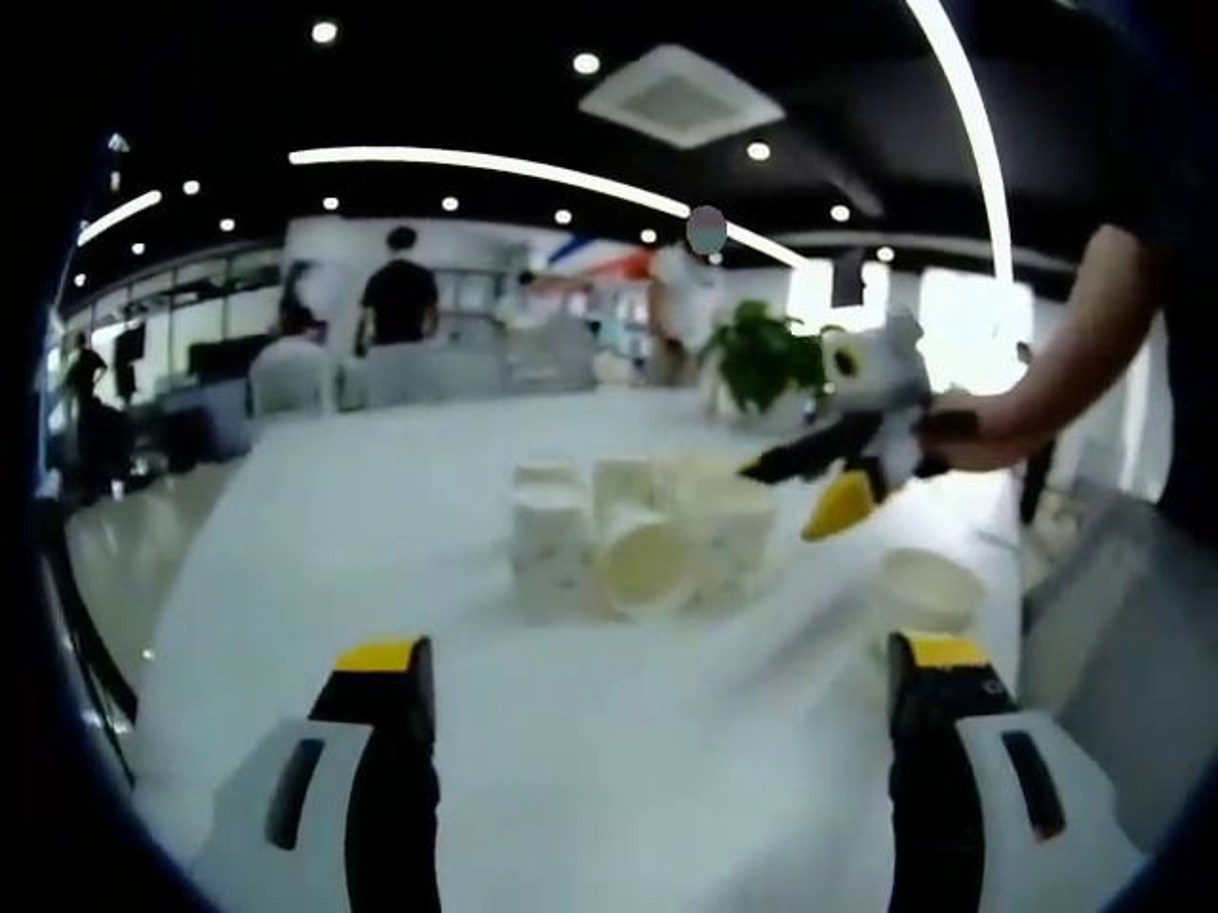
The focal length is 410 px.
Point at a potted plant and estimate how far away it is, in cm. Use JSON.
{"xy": [760, 362], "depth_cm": 84.6}
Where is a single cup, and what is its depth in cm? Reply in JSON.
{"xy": [927, 590], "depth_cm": 19.6}
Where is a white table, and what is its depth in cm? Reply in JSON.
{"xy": [345, 554], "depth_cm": 29.3}
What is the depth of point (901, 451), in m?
0.23
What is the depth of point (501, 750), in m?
0.16
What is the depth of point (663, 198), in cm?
367.7
